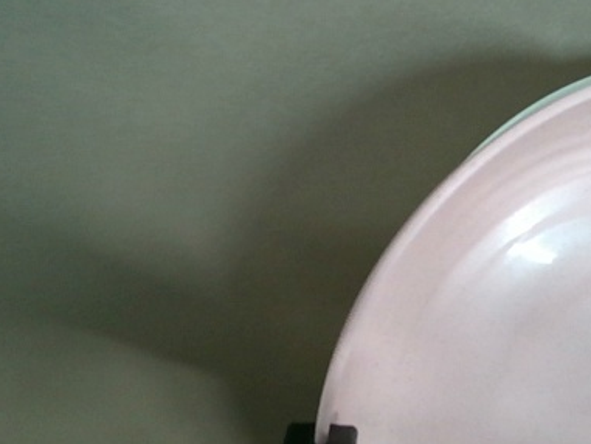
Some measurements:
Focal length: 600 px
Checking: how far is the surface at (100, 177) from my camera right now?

Around 204 mm.

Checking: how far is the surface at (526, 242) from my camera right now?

Around 185 mm.

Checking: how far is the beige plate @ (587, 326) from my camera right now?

Around 198 mm.

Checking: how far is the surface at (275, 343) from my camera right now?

Around 219 mm.

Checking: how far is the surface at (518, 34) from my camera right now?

Around 200 mm.

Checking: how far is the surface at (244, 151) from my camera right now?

Around 204 mm.

